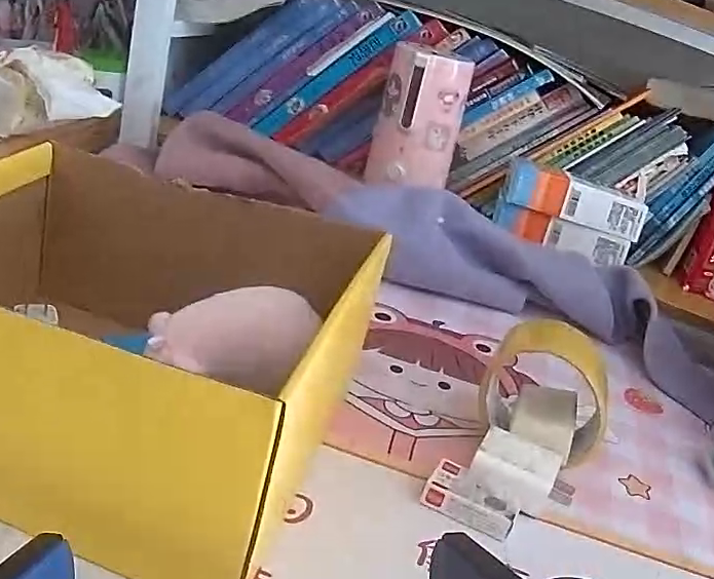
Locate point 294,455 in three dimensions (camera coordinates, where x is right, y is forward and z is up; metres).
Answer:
(-0.027, 0.333, -0.073)

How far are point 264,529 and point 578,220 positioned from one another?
1.811ft

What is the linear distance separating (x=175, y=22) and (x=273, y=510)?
65.2cm

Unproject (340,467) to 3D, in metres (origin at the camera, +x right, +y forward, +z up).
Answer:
(-0.009, 0.434, -0.103)

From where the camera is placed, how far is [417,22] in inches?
31.60

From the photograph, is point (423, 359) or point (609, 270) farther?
point (609, 270)

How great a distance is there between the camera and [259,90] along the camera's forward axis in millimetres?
869

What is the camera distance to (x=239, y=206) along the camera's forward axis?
0.47 m

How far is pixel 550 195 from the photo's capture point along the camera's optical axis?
755 millimetres

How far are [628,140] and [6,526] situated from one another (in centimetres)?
70.3

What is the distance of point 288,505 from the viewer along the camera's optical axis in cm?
37.6

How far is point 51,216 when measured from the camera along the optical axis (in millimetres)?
498

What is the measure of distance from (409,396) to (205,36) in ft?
1.85

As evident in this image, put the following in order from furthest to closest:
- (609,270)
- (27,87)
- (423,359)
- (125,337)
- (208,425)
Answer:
(609,270) → (27,87) → (423,359) → (125,337) → (208,425)

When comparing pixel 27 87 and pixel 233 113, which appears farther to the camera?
pixel 233 113

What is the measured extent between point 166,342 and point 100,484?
0.410ft

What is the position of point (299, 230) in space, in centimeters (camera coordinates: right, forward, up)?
(-3.5, 46.5, 3.6)

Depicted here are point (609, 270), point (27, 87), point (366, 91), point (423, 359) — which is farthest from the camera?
point (366, 91)

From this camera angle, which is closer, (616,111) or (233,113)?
(616,111)

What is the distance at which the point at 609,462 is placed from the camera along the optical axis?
1.686ft

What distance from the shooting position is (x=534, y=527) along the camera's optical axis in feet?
1.41

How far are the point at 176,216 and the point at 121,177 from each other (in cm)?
4.6

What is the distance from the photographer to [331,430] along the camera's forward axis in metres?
0.47
